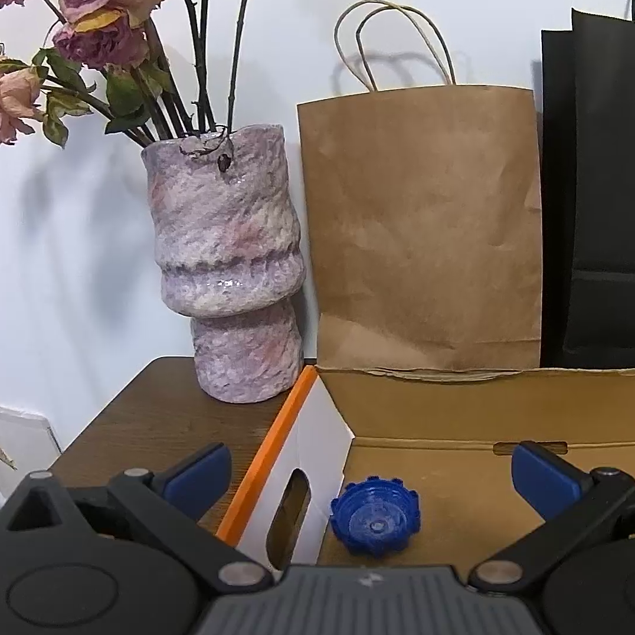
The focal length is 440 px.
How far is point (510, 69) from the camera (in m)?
0.34
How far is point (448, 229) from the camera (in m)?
0.35
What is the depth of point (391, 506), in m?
0.25
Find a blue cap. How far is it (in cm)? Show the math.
Location: (375, 517)
Edges: (330, 515), (421, 519)
Size in the image = sqrt((421 - 330)**2 + (519 - 515)**2) = 91 px
True size ~ 5.3 cm
Depth = focal length * true size / size in the image = 440 * 5.3 / 91 = 25.6 cm
